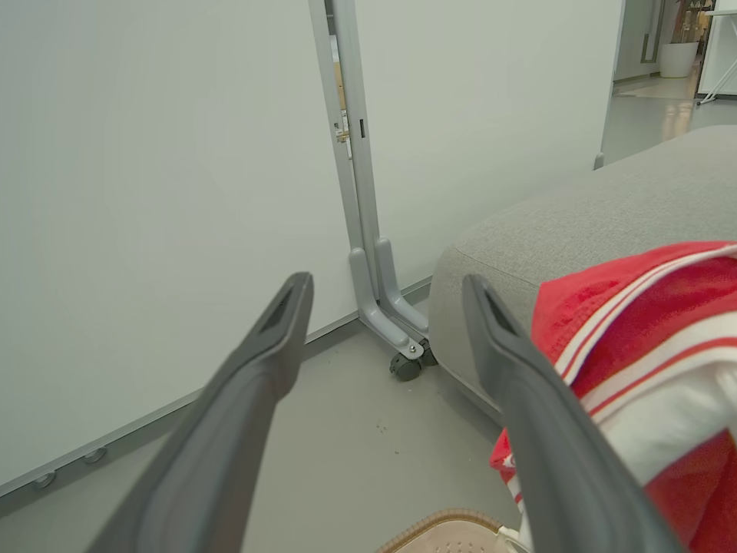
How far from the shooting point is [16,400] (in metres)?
0.572

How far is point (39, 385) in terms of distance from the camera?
1.914 feet

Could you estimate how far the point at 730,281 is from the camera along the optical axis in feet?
0.376

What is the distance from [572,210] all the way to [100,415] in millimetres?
859

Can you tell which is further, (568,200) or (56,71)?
(568,200)

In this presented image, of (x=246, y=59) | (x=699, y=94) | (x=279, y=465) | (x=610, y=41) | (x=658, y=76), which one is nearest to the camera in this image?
(x=246, y=59)

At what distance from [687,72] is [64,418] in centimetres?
592.4

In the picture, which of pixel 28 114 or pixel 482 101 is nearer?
pixel 28 114

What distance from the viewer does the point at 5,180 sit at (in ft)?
1.554

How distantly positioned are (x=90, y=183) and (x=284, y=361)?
0.601 meters

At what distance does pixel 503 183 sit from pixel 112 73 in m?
0.897

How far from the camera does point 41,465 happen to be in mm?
628

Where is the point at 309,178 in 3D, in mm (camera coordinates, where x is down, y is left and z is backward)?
(-187, 110, -714)

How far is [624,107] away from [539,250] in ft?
12.496

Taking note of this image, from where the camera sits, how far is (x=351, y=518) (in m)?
0.575

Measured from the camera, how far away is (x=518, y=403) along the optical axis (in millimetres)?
71

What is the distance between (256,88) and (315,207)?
0.233m

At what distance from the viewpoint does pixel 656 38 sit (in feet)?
12.985

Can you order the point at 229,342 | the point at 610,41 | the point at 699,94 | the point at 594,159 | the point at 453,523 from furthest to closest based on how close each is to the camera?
the point at 699,94 → the point at 594,159 → the point at 610,41 → the point at 229,342 → the point at 453,523

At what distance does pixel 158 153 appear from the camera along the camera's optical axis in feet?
1.841

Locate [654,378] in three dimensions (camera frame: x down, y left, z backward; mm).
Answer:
(31, -87, -111)

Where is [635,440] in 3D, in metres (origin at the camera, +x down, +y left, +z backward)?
(0.049, -0.080, -0.110)

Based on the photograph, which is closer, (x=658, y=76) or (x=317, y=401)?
(x=317, y=401)
